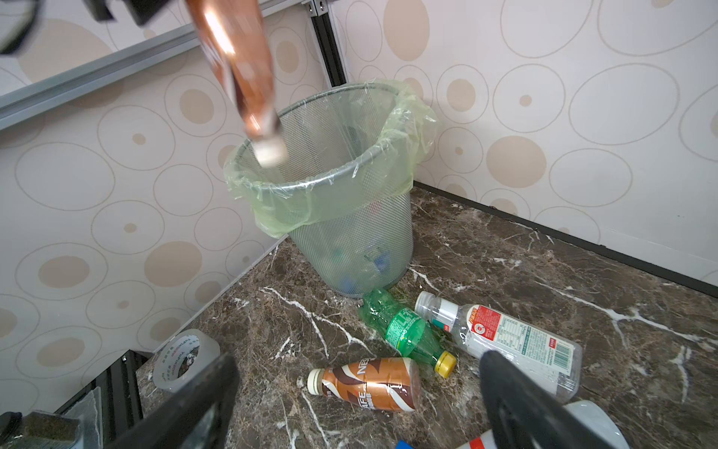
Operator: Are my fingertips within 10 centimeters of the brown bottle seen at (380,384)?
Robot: No.
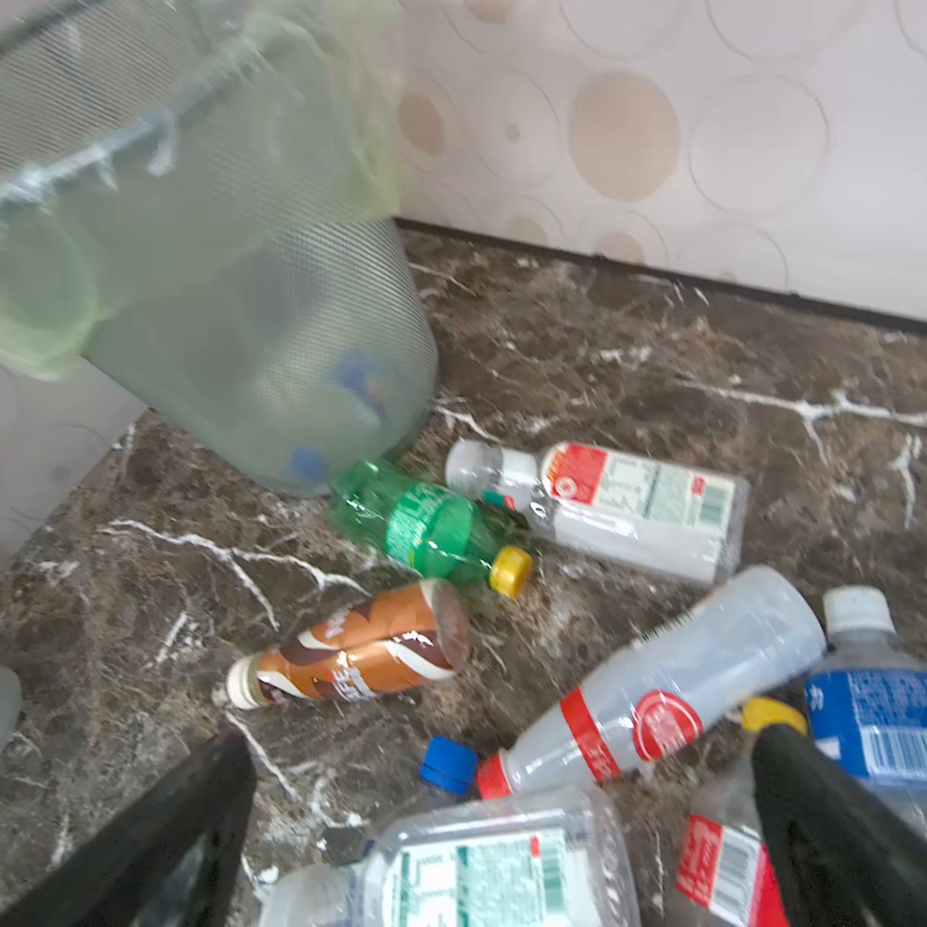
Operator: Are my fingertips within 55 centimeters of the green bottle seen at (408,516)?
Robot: Yes.
